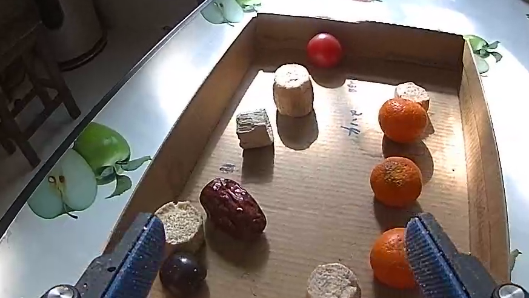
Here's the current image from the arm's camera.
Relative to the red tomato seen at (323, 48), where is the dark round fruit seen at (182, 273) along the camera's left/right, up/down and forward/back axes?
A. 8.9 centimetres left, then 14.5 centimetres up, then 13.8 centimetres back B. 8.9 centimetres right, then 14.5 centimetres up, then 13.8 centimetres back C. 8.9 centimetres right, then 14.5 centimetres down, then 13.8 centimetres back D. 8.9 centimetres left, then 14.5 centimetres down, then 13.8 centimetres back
D
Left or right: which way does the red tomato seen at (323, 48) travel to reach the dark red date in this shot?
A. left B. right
A
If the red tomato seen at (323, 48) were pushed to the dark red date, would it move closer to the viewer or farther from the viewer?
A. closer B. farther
A
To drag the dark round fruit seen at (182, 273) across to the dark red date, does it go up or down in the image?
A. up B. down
A
